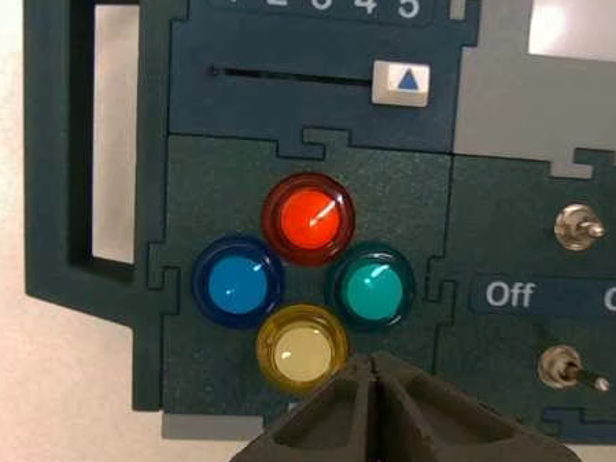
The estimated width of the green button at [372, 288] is 0.021 meters.
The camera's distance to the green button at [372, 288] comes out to 0.206 meters.
